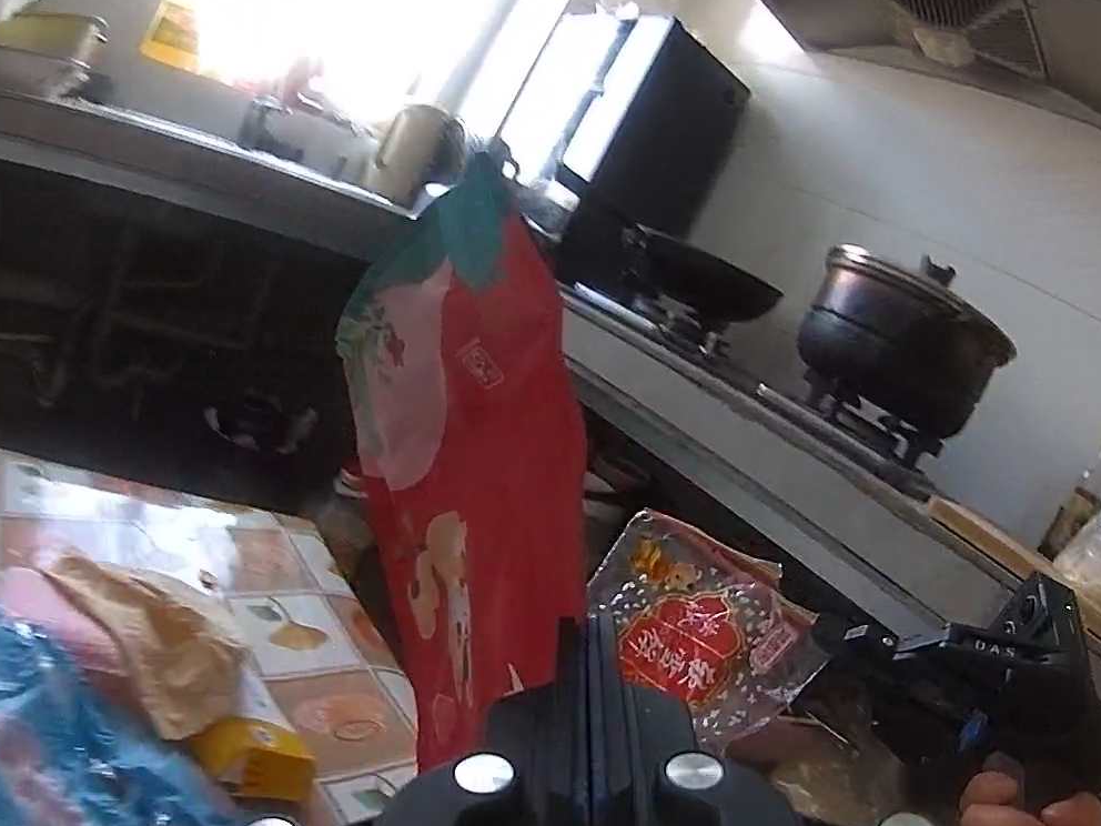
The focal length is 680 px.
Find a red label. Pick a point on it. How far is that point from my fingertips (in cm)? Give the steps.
Where the fingertips would meet: at (571, 651), depth ~ 13.1 cm
Red label: at (685, 640), depth ~ 32.1 cm
Forward = object depth - fingertip depth = 32.1 - 13.1 = 19.0 cm
Right of the fingertips ~ 5.5 cm
Down from the fingertips ~ 4.6 cm
Total distance = sqrt(forward**2 + right**2 + down**2) = sqrt(19.0**2 + 5.5**2 + 4.6**2) = 20.3 cm
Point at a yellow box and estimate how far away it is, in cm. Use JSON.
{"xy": [258, 756], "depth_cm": 32.6}
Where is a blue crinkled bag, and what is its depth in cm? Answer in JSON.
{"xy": [52, 751], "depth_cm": 22.3}
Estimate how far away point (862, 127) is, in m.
1.222
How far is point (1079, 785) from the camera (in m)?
0.232
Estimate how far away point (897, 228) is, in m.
1.161
